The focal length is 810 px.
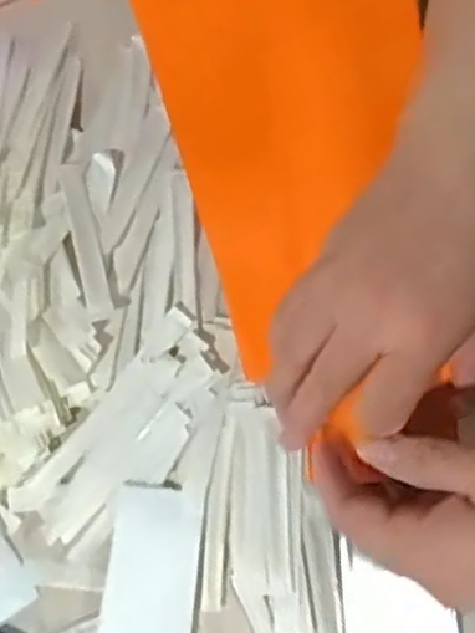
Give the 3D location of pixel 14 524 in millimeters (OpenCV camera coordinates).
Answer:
(-116, 109, 432)

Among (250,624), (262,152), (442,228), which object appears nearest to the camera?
(442,228)

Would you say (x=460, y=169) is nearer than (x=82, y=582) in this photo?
Yes

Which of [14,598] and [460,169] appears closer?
[460,169]

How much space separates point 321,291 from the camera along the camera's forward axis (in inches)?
13.94

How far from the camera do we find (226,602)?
40.3 centimetres

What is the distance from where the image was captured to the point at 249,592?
1.316 feet

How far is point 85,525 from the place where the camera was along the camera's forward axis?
422 mm

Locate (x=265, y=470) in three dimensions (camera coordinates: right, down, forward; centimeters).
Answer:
(1.5, 7.8, 40.8)

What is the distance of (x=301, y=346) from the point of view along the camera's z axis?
14.23 inches

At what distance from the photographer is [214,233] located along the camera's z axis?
441 mm

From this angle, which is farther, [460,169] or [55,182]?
[55,182]

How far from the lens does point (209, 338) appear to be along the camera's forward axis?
0.427m

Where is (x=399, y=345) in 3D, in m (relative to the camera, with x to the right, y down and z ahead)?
(0.067, 0.012, 0.329)

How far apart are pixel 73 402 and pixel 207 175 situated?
140 mm

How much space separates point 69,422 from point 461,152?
0.242 metres

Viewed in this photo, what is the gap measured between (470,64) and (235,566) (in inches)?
10.23

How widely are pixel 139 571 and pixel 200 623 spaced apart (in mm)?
40

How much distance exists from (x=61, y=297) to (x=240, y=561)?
6.38 inches

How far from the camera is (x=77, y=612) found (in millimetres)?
417

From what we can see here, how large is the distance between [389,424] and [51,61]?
291 millimetres

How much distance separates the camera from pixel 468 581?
29.1 centimetres

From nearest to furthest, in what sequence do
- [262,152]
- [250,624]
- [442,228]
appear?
[442,228]
[250,624]
[262,152]
